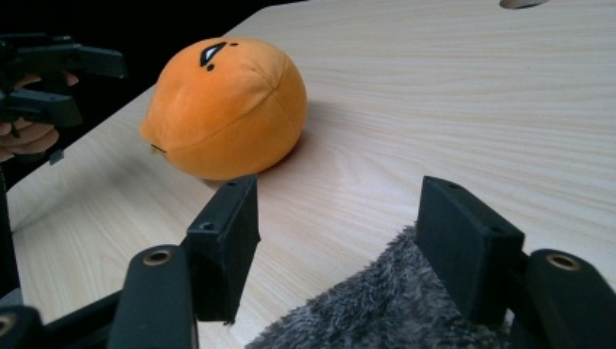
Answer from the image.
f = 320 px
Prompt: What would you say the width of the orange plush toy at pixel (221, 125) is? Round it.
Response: 12 cm.

